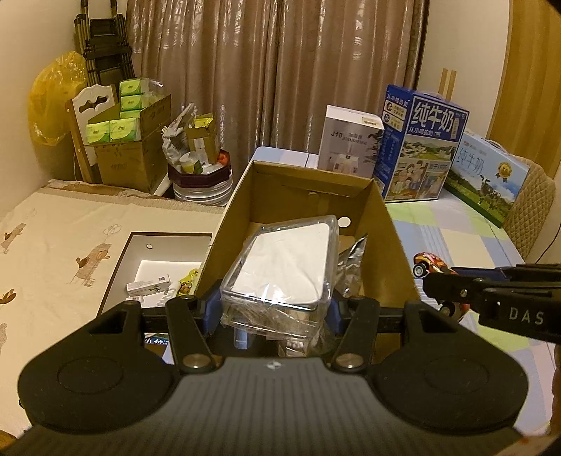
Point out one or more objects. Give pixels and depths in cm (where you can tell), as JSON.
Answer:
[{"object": "clear plastic case", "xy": [280, 268]}, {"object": "cardboard box", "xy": [311, 184], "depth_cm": 43.6}]

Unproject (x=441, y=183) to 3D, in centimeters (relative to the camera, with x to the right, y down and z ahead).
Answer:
(46.9, -10.7, 62.2)

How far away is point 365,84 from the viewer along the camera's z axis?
4.350 feet

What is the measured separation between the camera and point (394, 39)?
3.629 feet

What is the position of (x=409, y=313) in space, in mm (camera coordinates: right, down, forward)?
(49, 33, 81)

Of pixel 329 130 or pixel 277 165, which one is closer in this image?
pixel 277 165

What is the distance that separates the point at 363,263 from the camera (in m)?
0.415

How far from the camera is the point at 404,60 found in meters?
1.147

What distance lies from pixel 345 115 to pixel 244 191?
0.318 metres

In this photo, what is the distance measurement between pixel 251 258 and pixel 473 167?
31.38 inches

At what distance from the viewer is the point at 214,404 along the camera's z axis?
4.5 cm

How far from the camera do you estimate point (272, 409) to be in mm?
44

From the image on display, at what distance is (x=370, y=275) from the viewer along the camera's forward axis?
1.221 ft

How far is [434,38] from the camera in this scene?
0.933 meters

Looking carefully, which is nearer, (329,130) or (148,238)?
(329,130)

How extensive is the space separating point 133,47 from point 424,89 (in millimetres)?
1901

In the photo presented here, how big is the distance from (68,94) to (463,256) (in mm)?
1606
